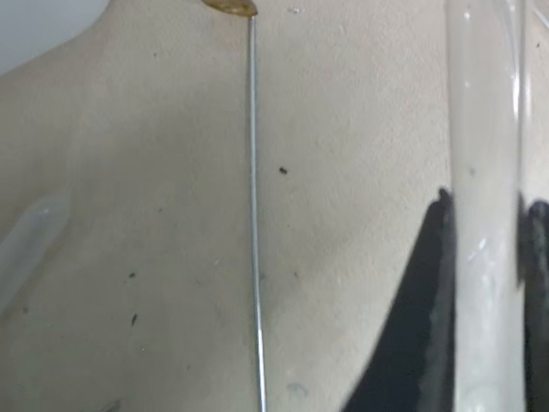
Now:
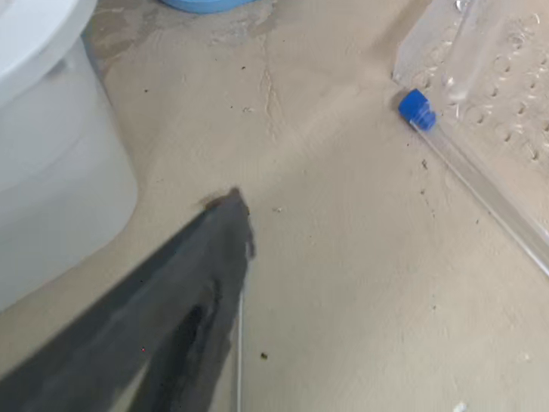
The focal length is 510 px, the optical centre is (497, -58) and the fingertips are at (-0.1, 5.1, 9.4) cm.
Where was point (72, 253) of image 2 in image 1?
[43, 39]
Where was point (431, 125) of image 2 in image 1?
out of view
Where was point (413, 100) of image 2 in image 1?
out of view
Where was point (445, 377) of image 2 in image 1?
[495, 210]
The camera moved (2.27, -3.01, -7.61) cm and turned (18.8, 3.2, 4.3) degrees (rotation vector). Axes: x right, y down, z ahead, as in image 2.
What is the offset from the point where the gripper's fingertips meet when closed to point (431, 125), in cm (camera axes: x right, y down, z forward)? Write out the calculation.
In image 1: out of view, so can't triangulate
Depth ≈ 29.3 cm
Right of the camera ≈ -3.8 cm
Down from the camera ≈ 9.9 cm
Offset = (right, down, depth) - fingertips = (-3.8, 9.9, 29.3) - (-0.1, 5.1, 9.4) = (-3.7, 4.8, 19.9) cm
Between the fingers? no
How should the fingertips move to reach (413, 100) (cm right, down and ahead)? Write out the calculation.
In image 1: out of view, so can't triangulate
Depth ≈ 29.3 cm
Right of the camera ≈ -4.8 cm
Down from the camera ≈ 8.5 cm
Offset = (right, down, depth) - fingertips = (-4.8, 8.5, 29.3) - (-0.1, 5.1, 9.4) = (-4.7, 3.4, 19.9) cm
Between the fingers? no
